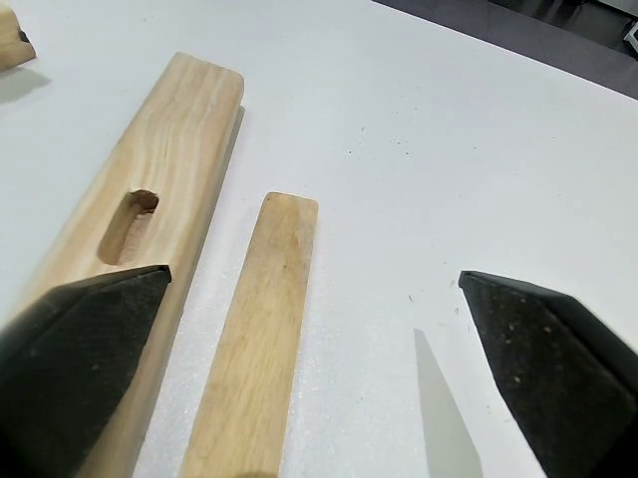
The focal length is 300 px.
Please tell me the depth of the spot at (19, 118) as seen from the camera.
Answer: 5.8 inches
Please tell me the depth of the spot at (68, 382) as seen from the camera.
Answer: 2.4 inches
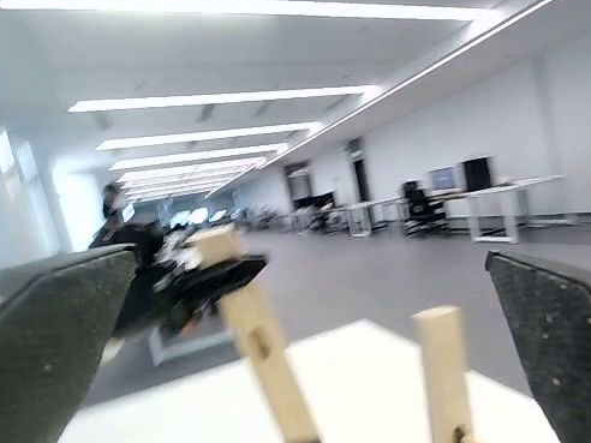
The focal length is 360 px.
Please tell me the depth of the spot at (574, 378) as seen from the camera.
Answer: 2.7 inches
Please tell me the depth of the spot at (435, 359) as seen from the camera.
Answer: 8.8 inches
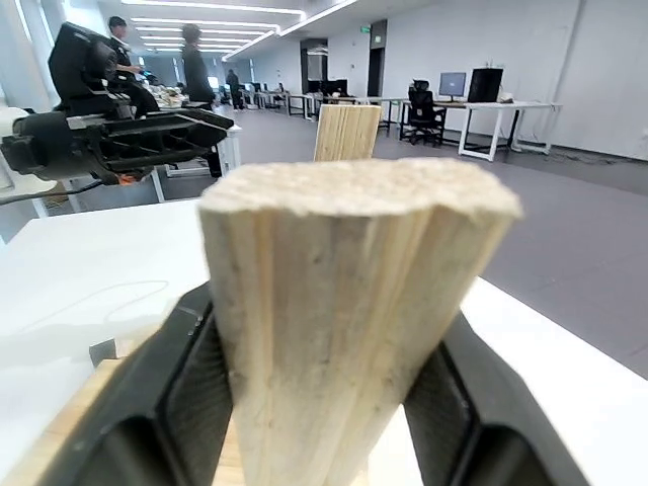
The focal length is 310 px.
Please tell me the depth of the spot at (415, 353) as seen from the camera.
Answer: 2.5 inches
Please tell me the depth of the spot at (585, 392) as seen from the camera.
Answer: 10.9 inches
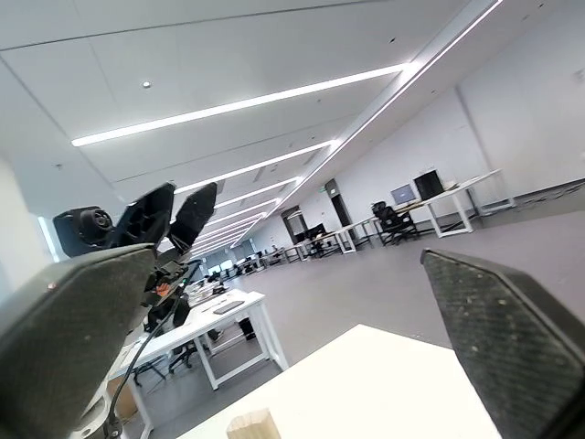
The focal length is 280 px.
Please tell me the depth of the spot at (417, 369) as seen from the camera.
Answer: 20.2 inches
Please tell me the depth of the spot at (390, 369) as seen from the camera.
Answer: 21.5 inches
